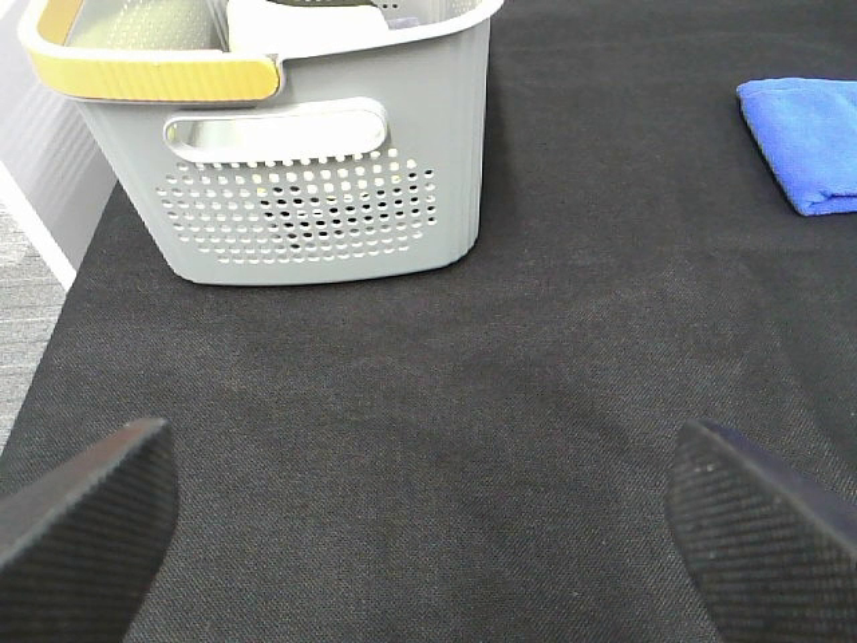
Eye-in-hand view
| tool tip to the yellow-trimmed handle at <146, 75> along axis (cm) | 24.4 |
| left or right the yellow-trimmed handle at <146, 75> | left |
